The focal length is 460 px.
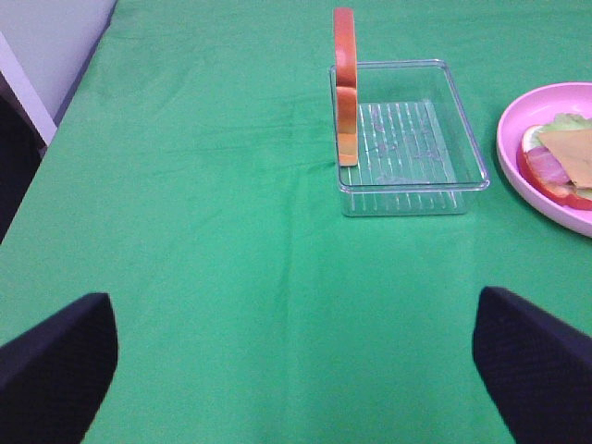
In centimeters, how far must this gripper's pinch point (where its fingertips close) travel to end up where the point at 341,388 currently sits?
25.3

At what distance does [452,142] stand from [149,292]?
34.3 centimetres

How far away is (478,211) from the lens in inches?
17.56

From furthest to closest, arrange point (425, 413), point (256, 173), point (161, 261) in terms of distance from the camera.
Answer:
1. point (256, 173)
2. point (161, 261)
3. point (425, 413)

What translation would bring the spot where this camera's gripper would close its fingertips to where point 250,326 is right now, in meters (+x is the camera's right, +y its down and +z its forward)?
(-0.037, 0.072, 0.259)

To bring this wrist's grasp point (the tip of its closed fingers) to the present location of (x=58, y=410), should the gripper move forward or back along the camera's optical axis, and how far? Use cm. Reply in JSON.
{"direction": "back", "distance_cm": 2.7}

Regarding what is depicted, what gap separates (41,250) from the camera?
17.26 inches

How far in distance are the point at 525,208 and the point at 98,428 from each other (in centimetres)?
41.4

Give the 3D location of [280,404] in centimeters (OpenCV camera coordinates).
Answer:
(-1.0, 15.1, 34.1)

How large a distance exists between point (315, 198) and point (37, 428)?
388 mm

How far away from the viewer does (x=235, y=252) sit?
0.427 metres

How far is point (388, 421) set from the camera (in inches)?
13.01

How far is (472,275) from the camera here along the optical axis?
0.402 metres

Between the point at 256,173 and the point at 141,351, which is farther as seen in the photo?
the point at 256,173

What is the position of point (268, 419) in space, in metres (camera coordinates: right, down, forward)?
(-0.019, 0.158, 0.335)

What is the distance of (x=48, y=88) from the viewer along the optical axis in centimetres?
60.6

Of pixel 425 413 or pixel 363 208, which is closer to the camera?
pixel 425 413

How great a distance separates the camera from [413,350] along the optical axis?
362mm

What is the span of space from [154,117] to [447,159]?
0.345 metres

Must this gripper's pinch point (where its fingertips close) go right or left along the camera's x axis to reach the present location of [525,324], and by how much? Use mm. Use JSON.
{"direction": "right", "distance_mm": 49}

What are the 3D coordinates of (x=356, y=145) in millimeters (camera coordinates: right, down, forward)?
(64, -58, 468)

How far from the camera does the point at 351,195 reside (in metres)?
0.422

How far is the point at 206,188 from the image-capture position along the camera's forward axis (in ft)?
1.576

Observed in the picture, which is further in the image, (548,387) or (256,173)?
(256,173)

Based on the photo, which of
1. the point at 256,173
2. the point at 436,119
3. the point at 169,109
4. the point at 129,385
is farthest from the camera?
the point at 169,109

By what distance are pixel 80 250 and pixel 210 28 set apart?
1.309ft

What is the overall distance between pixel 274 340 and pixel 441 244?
0.177 m
